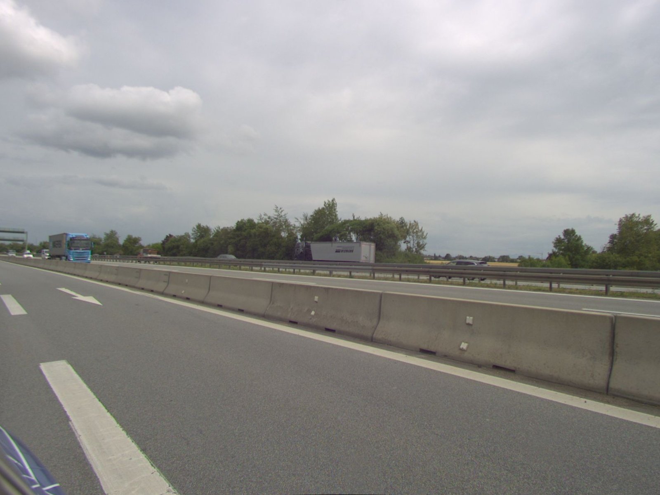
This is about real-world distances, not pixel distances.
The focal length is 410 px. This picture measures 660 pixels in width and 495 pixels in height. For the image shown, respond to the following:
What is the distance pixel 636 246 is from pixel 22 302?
7040cm

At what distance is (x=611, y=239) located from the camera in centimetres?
6247

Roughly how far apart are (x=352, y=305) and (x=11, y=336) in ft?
19.6

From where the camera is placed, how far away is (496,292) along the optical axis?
16.5m

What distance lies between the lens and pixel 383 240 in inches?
2404

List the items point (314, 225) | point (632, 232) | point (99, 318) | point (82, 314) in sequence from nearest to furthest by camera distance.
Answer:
point (99, 318) < point (82, 314) < point (632, 232) < point (314, 225)

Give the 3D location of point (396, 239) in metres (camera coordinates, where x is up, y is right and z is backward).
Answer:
(1.24, 10.12, -62.35)

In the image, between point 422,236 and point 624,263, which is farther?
point 422,236

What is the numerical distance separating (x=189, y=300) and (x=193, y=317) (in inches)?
123

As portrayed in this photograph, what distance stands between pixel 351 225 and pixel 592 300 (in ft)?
173

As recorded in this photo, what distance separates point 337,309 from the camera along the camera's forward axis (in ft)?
25.9

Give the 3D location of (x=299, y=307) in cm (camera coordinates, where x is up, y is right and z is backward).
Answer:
(-125, -65, -881)

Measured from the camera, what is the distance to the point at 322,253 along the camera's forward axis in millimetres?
53695

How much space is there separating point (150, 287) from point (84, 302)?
11.9 feet

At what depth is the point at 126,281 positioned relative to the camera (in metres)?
18.8

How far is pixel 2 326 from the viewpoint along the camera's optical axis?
27.9 ft

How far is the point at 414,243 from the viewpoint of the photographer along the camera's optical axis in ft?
219

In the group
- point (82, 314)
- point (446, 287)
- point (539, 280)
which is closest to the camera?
point (82, 314)

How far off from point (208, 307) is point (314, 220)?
211 feet

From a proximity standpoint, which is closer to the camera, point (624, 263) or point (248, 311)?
point (248, 311)

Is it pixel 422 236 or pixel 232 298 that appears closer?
pixel 232 298

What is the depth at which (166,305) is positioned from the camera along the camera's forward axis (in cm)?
1226

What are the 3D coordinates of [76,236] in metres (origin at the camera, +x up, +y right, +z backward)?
(1.45, -33.88, -56.29)
